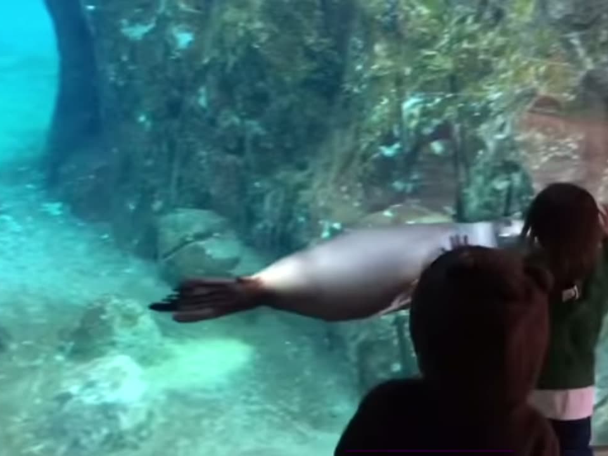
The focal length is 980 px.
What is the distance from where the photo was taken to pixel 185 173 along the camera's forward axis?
4105mm

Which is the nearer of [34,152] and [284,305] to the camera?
[284,305]

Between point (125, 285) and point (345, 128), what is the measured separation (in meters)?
1.10

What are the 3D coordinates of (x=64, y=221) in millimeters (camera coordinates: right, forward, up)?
(-969, 3982, 27)

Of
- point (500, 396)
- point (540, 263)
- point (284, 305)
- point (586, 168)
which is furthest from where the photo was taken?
point (586, 168)

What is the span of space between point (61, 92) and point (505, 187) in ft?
6.37

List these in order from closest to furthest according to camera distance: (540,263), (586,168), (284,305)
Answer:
(540,263) → (284,305) → (586,168)

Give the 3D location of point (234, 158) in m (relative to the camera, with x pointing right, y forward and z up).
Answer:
(-0.29, 4.10, 0.29)

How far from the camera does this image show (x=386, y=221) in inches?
141

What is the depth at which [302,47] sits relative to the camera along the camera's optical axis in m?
3.99

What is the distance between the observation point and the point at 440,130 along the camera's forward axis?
364 centimetres

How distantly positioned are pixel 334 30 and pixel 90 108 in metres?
1.06

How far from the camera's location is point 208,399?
151 inches

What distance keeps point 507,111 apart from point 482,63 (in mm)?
227

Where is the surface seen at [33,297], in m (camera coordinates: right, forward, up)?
(-1.08, 3.94, -0.28)

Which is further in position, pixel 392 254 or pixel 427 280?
pixel 392 254

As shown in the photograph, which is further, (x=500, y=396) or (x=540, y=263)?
(x=540, y=263)

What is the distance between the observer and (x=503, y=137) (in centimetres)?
348

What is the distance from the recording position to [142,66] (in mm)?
4127

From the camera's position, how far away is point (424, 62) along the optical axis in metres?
3.68

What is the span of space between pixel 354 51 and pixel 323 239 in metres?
0.76

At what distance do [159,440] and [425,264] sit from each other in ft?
6.46

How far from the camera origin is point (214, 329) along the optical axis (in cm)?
404
